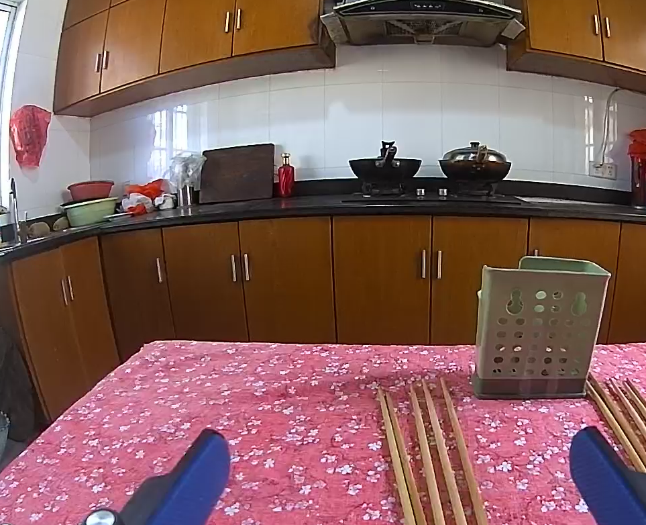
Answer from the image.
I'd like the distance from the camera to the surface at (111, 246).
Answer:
It's 69.7 inches away.
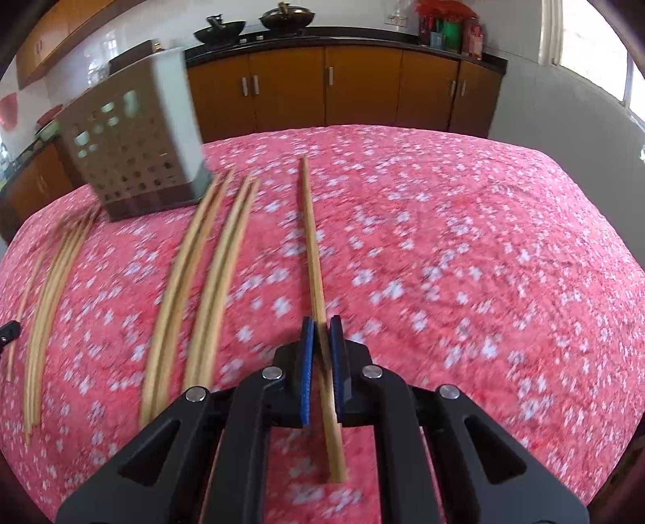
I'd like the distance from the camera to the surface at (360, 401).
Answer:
It's 2.5 inches away.
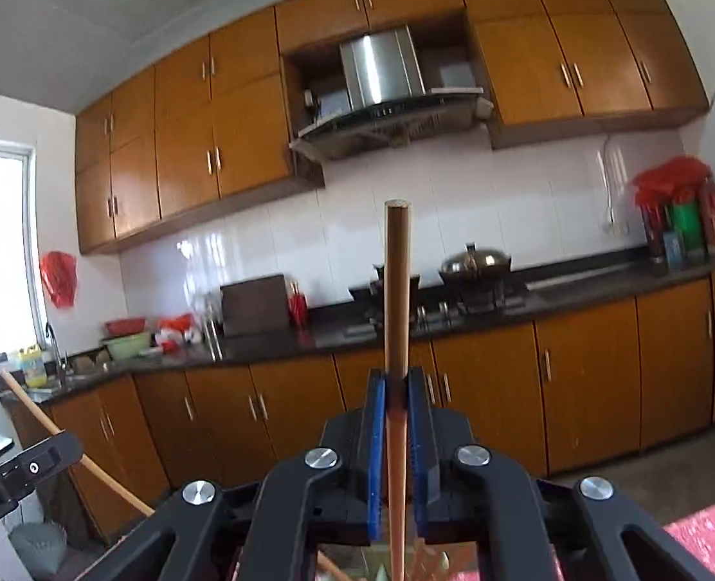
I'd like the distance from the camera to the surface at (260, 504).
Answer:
It's 2.6 inches away.
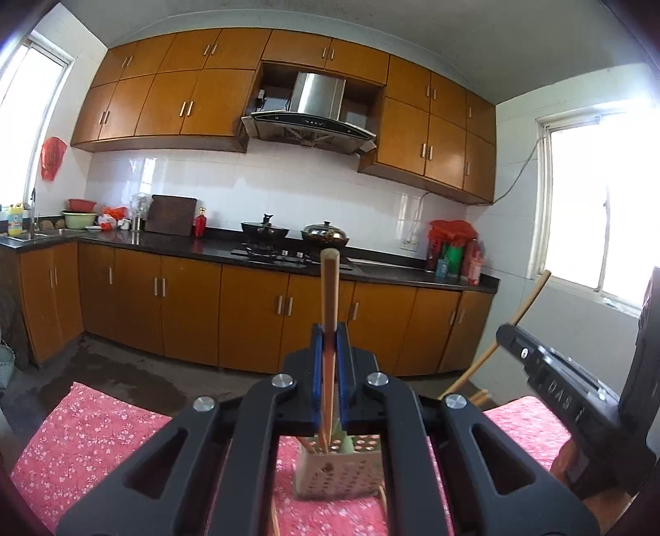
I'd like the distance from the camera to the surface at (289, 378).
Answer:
It's 3.0 inches away.
